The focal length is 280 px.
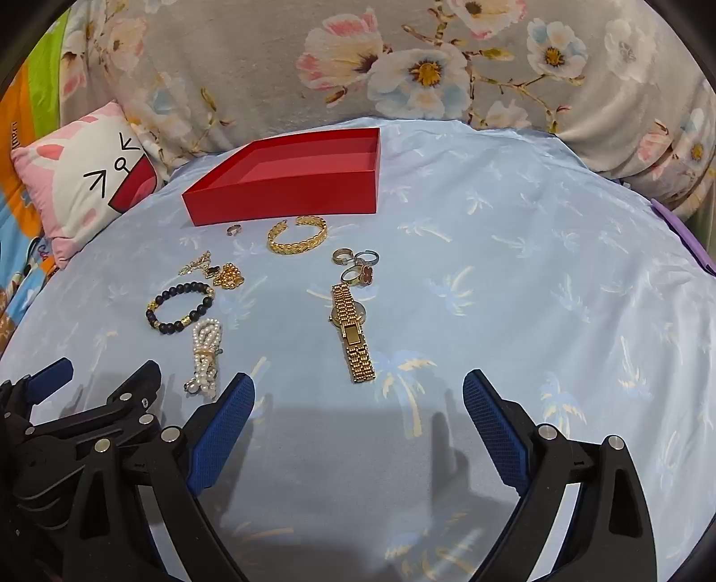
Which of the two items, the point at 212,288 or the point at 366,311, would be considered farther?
the point at 212,288

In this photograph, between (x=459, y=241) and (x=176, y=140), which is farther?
(x=176, y=140)

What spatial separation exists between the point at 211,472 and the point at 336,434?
0.241 feet

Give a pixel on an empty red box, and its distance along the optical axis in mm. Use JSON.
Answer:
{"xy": [286, 197], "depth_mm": 280}

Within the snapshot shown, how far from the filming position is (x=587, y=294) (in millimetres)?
182

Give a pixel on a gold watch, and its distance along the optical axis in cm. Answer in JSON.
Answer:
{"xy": [351, 331], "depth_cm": 16.9}

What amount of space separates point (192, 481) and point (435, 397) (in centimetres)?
12.2

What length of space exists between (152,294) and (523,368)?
31.6 cm

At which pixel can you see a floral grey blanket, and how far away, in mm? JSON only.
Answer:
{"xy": [402, 67], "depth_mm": 411}

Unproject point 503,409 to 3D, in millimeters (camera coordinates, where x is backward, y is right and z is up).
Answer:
(-81, 49, -37)

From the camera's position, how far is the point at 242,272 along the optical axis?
229 mm

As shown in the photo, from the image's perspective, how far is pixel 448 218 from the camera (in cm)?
27.3

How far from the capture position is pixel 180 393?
0.473 feet

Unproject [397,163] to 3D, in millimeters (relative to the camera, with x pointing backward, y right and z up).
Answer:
(-401, 60, 219)

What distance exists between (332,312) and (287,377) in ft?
0.177

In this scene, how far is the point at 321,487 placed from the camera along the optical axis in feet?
0.354

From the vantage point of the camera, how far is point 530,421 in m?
0.073

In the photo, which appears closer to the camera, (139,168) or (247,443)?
(247,443)

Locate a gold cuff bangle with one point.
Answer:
(297, 235)

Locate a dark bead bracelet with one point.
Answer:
[181,307]

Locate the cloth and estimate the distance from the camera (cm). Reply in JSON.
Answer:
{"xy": [559, 291], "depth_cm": 18.7}

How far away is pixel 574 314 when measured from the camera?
168 mm

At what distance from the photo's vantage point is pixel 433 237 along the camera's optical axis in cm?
24.9
